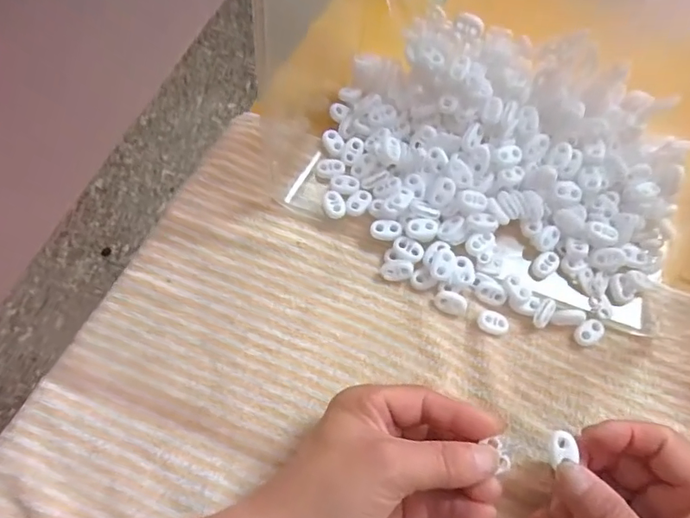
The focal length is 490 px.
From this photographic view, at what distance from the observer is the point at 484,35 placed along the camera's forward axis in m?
0.357

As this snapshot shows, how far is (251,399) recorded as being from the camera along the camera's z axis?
0.316 m

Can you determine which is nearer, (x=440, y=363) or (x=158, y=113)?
(x=440, y=363)

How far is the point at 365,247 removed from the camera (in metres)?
0.360

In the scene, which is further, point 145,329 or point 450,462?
point 145,329

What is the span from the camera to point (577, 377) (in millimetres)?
331

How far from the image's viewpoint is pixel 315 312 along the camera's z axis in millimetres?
341

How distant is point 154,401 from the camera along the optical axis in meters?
0.316

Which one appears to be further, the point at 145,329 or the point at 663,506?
the point at 145,329

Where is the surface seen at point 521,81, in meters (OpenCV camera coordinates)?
(0.127, -0.128, 0.356)

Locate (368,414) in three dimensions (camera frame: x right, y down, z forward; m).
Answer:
(0.012, 0.082, 0.258)

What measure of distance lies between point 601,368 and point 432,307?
12.1 cm

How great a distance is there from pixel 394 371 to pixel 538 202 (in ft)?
0.521

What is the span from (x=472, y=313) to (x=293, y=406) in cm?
13.6

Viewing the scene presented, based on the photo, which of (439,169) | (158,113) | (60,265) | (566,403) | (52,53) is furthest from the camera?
(52,53)

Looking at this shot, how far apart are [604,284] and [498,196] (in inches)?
3.74

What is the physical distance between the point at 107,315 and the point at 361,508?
21.4cm

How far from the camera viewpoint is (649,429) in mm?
261

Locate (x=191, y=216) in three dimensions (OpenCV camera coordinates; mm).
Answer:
(-112, -31, 361)

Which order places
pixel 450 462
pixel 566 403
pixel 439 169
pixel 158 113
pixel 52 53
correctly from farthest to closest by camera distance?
1. pixel 52 53
2. pixel 158 113
3. pixel 439 169
4. pixel 566 403
5. pixel 450 462

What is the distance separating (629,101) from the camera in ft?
1.168

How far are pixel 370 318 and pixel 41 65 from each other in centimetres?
117.1

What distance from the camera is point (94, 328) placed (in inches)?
12.90
